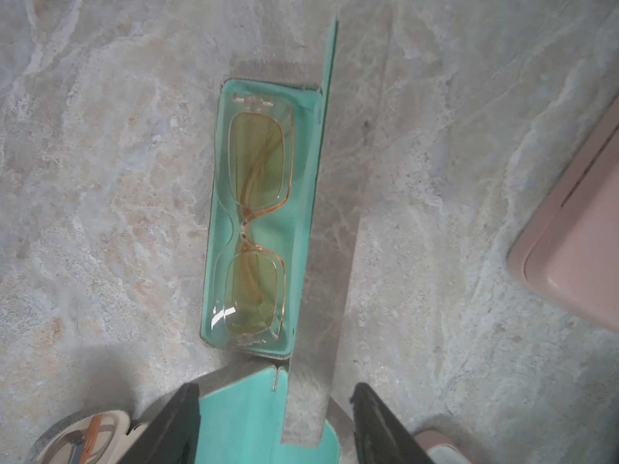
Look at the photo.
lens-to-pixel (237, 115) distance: 15.1 cm
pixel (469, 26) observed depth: 17.6 cm
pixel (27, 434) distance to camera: 19.1 cm
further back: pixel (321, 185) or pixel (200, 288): Pixel (200, 288)
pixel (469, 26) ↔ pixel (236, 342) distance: 23.5 cm
